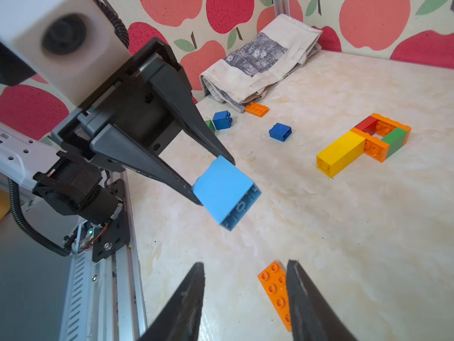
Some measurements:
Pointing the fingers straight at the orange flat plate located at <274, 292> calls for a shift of 37 millimetres right and 150 millimetres down.
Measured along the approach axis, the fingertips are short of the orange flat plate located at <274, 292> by 83 millimetres.
